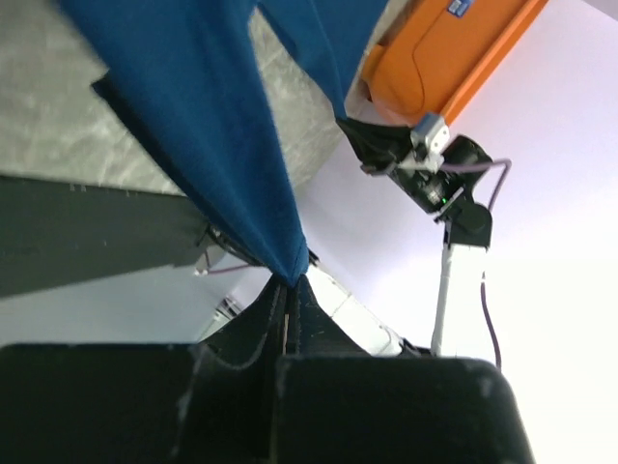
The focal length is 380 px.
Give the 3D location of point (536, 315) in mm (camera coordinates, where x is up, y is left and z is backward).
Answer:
(-177, -498, -815)

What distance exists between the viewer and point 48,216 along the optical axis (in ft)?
0.996

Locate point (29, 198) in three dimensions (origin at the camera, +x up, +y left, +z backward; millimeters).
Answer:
(27, 207, -278)

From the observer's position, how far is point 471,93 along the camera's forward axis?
0.805 m

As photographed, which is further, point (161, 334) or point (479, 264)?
point (161, 334)

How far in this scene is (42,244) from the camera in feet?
1.038

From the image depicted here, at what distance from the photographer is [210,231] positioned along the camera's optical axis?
57.9cm

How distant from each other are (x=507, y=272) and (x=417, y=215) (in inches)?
9.05

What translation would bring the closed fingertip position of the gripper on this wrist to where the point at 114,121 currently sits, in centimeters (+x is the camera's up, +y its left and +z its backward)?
(10.7, 14.7, -14.8)

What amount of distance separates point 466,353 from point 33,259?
1.809 feet

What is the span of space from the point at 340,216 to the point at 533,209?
41.9cm

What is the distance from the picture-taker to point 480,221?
55.4cm

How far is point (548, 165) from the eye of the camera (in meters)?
0.789

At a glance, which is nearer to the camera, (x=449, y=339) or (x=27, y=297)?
(x=27, y=297)

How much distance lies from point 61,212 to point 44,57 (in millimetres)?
133

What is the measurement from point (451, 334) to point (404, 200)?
0.375m

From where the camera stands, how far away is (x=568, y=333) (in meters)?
0.802

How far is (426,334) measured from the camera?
2.818 feet

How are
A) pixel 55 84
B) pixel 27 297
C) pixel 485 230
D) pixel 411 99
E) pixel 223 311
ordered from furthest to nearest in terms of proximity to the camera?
pixel 223 311, pixel 411 99, pixel 485 230, pixel 27 297, pixel 55 84

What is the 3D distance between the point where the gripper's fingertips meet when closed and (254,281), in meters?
0.840

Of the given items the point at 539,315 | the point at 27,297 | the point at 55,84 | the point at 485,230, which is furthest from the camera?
the point at 539,315

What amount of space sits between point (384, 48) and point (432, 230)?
1.329ft

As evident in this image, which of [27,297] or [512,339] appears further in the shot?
[512,339]

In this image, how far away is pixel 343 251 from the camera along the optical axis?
0.912 meters

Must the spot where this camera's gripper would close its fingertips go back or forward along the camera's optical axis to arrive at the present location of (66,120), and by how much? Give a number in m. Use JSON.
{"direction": "forward", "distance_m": 0.112}

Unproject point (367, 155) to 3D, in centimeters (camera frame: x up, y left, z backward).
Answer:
(12.0, -9.1, -57.4)

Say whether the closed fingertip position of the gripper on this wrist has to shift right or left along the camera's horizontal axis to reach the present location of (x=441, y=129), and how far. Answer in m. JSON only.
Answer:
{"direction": "right", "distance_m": 0.173}
